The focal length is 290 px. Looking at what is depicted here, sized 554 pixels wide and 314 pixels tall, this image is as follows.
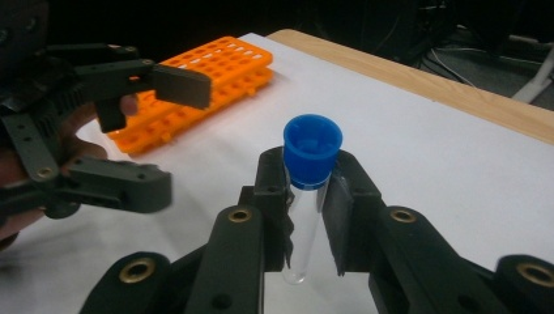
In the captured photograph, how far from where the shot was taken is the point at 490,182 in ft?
0.882

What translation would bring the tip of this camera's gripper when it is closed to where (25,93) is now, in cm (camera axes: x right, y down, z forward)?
(-13.7, -3.9, 3.2)

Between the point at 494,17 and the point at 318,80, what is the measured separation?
4.883ft

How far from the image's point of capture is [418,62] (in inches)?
64.82

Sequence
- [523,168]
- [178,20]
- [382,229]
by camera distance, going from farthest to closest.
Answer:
[178,20] → [523,168] → [382,229]

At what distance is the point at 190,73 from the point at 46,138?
0.302 ft

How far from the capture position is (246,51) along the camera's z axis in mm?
432

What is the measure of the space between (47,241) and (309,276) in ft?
0.842

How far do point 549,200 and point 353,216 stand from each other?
0.281 metres

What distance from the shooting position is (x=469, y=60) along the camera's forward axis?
1.603 meters

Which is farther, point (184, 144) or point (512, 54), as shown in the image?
point (512, 54)

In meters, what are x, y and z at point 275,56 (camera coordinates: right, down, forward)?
(-0.003, -0.179, 0.510)

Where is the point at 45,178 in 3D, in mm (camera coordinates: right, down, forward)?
(-97, 9, 118)

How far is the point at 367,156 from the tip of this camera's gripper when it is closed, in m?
0.219

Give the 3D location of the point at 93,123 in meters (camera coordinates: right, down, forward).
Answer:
(-0.268, -0.048, 0.414)

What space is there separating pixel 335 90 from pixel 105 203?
0.345m

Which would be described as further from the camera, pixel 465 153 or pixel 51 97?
pixel 465 153

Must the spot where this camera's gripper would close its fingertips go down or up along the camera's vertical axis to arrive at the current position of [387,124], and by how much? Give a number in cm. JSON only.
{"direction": "up", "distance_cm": 4.5}

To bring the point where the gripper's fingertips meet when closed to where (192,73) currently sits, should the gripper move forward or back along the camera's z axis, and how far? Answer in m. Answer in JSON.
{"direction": "forward", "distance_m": 0.086}

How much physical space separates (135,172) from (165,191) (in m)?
0.016

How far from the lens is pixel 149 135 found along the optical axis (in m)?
0.347

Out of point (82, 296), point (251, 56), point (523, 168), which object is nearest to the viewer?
point (82, 296)

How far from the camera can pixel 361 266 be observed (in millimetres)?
82

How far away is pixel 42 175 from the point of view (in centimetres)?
12.0

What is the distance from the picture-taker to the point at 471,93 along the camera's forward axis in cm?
40.3

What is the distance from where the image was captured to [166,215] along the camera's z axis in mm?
284
